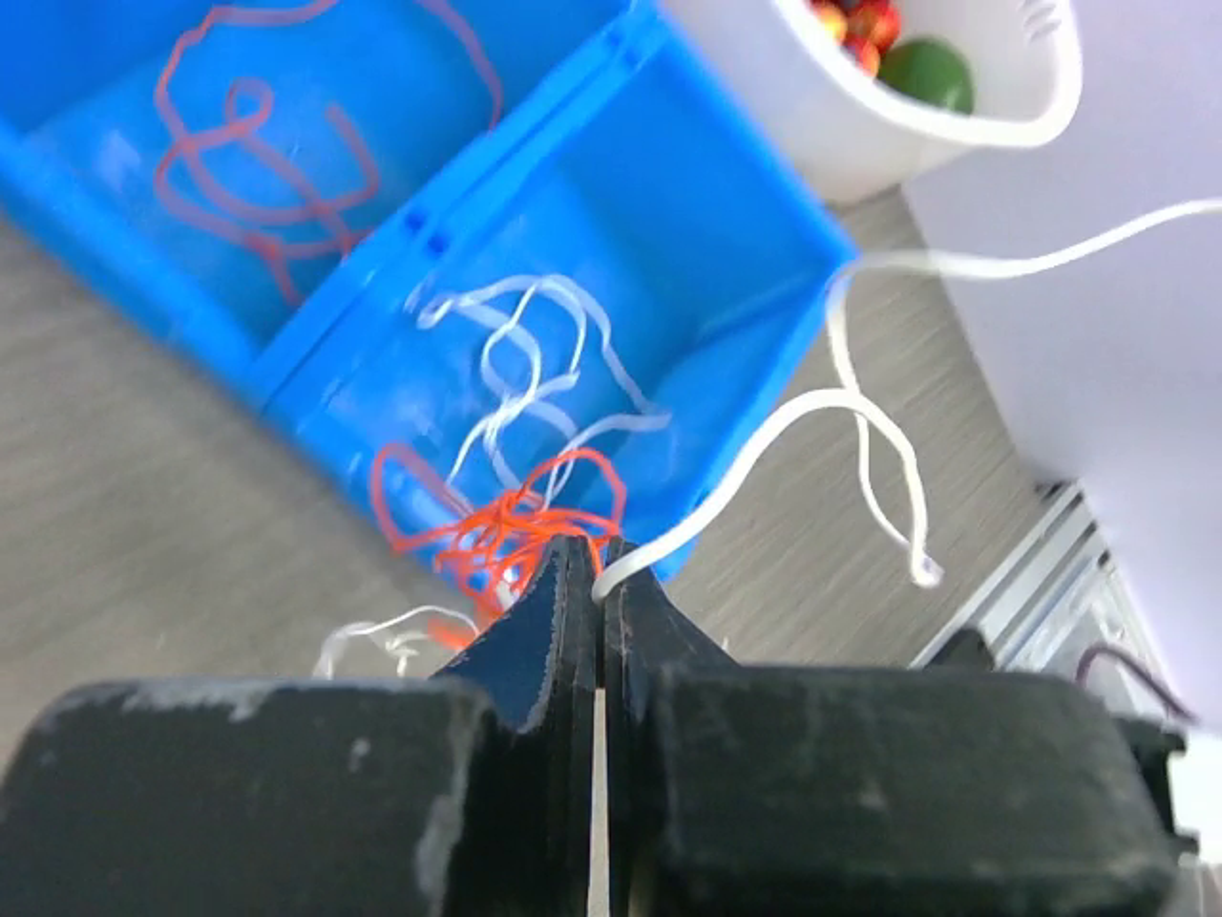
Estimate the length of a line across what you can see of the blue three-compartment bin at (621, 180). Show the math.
Actual size ~ 32.4 cm
Edges: (77, 271), (831, 271)
Apparent size = 831 - 77 = 754 px
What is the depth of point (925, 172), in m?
0.612
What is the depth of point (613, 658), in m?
0.086
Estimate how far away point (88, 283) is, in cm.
29.6
